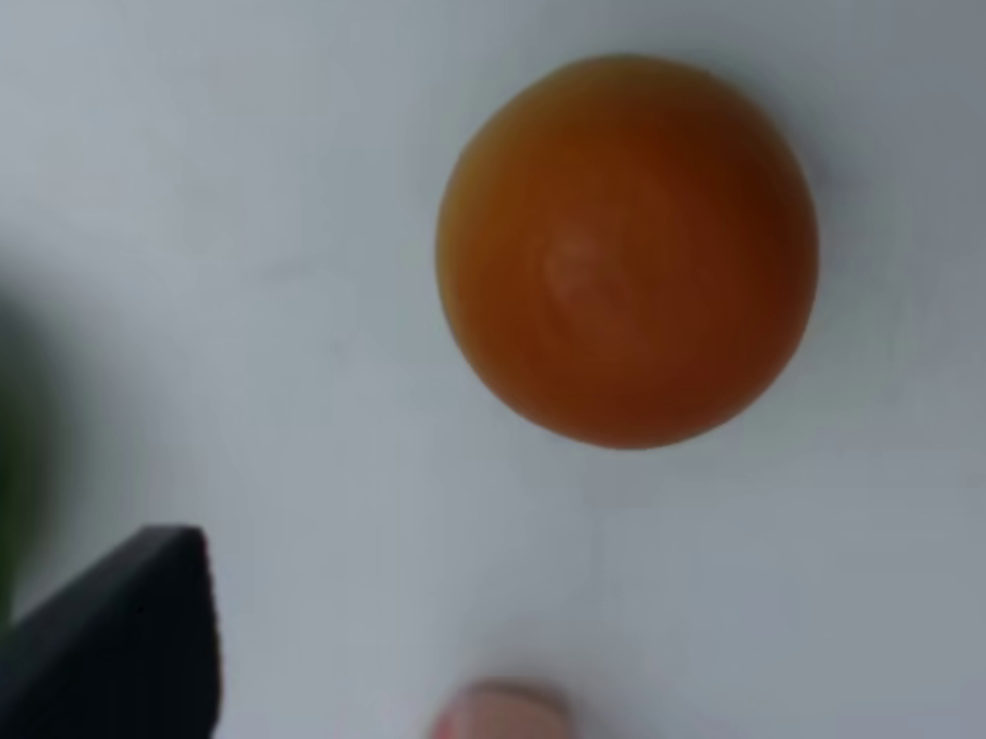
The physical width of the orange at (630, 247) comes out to 6.3 cm.
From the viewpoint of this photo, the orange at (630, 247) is 17.9 cm away.
